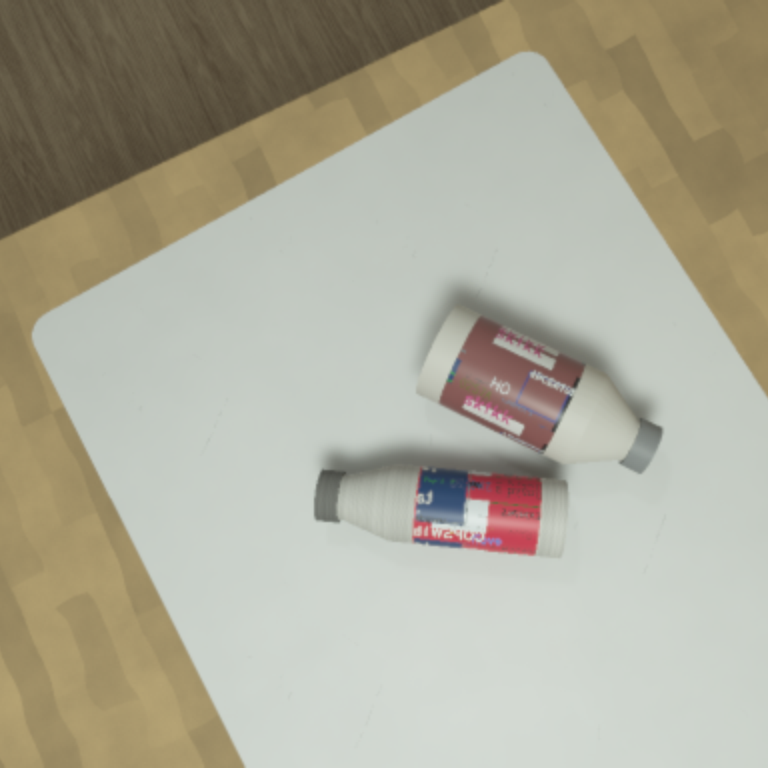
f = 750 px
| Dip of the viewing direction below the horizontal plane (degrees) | 79 |
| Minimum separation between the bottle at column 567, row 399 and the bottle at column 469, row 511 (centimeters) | 0.9 |
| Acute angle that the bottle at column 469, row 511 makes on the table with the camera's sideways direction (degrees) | 6 |
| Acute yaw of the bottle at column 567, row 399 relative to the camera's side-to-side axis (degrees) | 27 |
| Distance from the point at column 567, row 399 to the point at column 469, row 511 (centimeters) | 8.2 |
